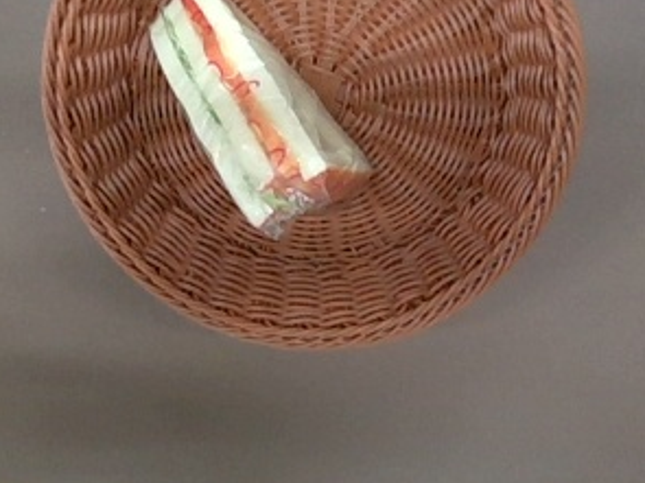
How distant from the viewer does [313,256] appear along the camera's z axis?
53.4cm

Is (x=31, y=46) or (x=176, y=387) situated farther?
(x=176, y=387)

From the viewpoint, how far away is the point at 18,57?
0.510 metres

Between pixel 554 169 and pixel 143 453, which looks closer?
pixel 554 169

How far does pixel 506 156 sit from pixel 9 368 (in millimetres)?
361

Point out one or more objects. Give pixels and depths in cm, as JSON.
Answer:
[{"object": "sandwich", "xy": [252, 103], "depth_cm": 41.8}, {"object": "round reddish-brown basket", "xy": [473, 202], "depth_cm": 51.0}]

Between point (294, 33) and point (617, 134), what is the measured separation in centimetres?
20.7

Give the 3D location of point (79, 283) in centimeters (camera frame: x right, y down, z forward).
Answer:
(-15.9, 2.7, 56.2)

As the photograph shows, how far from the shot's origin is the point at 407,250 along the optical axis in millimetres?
524

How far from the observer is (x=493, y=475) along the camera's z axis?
605mm

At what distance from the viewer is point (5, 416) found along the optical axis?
60.1 centimetres

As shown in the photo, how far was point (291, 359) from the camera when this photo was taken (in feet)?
1.893

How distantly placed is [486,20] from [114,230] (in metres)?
0.244

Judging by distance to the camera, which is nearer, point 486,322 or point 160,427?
point 486,322

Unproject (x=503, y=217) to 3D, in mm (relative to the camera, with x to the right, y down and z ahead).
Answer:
(105, -14, 487)

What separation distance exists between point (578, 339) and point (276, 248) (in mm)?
212

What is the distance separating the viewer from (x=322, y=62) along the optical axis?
0.483m

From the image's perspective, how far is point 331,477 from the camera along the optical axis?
0.610m
